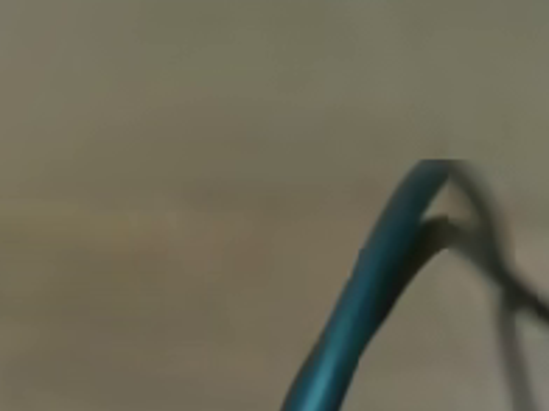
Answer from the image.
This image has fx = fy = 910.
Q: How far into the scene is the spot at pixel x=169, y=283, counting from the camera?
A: 0.749 m
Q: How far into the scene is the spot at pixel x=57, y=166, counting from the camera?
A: 0.867 m
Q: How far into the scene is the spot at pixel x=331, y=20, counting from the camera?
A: 0.574 m
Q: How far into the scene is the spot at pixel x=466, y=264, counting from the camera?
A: 0.635 m
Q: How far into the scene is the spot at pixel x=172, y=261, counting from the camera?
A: 0.763 m
